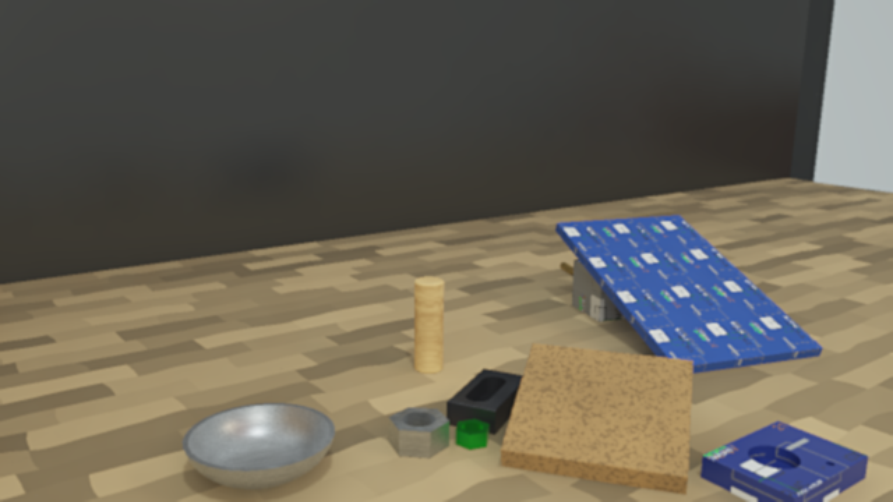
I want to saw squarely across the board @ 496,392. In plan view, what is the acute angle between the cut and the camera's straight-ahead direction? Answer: 65 degrees
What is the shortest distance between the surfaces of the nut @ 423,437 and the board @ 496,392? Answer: 1.4 centimeters
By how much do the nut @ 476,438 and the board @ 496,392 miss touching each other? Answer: 0.4 centimeters
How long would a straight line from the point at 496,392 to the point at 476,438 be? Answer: 7.5 centimeters
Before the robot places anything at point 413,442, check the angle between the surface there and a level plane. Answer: 90 degrees
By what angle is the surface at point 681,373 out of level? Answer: 19 degrees
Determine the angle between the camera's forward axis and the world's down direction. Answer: 76 degrees
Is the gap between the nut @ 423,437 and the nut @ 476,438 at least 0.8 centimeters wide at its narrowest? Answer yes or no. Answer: no
